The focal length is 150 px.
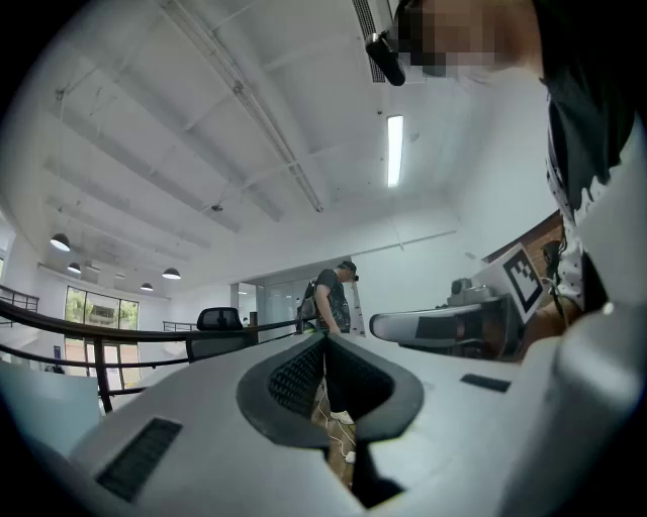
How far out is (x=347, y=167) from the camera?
2.572 metres

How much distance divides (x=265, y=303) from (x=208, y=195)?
384.4 centimetres

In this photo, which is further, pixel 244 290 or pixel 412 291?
pixel 244 290

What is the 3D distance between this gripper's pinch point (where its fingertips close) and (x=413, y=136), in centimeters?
237.6

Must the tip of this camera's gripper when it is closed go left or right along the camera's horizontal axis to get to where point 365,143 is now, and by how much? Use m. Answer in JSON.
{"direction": "right", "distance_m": 0.722}

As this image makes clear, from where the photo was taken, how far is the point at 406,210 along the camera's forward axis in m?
2.947

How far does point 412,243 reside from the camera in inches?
108.72

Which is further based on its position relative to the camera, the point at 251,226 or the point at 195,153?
the point at 251,226

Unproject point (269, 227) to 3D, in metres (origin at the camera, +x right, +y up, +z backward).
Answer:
(-1.393, 0.807, -3.982)

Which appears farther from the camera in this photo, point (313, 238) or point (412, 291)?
point (313, 238)

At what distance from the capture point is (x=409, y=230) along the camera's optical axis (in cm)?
283.3

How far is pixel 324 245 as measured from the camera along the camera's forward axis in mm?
3337

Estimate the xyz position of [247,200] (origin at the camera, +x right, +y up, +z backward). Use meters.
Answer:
(-1.730, 1.344, -3.267)

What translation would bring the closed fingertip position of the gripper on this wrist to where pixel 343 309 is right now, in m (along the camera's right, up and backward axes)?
(0.235, -0.514, -1.480)

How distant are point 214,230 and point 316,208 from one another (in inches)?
126.24

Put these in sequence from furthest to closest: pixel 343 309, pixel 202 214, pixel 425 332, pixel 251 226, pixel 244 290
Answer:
1. pixel 244 290
2. pixel 251 226
3. pixel 202 214
4. pixel 343 309
5. pixel 425 332

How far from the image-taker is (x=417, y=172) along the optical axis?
2533 millimetres

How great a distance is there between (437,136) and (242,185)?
12.071ft

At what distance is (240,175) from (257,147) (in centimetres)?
73.7

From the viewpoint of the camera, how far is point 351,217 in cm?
329.9

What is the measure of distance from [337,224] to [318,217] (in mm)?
503

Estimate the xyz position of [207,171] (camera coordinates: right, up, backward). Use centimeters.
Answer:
(-218.7, 167.5, -231.8)

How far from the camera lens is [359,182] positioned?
293.9 centimetres

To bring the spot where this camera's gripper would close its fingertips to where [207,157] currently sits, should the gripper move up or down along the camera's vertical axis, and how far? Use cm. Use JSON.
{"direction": "up", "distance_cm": 175.3}

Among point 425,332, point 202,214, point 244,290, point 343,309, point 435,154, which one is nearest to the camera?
point 425,332

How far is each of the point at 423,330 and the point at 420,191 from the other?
390.9 cm

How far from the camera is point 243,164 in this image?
7.739ft
